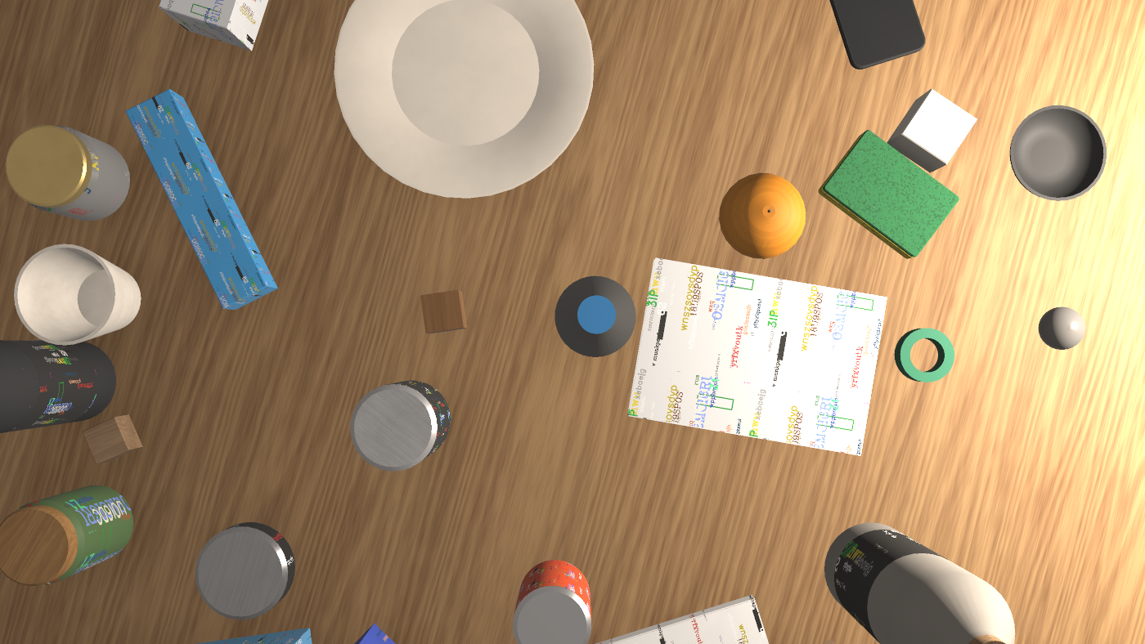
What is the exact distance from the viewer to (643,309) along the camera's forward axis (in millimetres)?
1055

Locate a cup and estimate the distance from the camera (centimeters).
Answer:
[74, 295], 104.7 centimeters

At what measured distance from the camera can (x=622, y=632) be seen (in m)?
1.048

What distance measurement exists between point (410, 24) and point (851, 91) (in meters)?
0.423

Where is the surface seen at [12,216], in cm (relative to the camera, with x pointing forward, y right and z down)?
(105.9, -53.2, -10.0)

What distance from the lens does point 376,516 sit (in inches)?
41.39

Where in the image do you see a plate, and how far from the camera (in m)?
(464, 89), 1.056 m

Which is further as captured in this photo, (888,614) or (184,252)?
(184,252)

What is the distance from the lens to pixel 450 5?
105.8 cm

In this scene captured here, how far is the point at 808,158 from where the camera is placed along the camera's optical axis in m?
1.057

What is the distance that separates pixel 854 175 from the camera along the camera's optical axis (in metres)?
1.031

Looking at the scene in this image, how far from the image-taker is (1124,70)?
3.471ft

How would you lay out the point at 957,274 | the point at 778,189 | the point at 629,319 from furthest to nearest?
1. the point at 957,274
2. the point at 778,189
3. the point at 629,319

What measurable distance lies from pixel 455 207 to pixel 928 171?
0.449 meters

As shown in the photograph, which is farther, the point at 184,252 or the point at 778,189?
the point at 184,252

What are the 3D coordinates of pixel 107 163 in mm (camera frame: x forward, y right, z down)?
(1004, -419, -143)

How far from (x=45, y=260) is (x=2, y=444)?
20.1 centimetres

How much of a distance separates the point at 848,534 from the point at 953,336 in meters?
0.212

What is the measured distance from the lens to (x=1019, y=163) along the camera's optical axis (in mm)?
1050
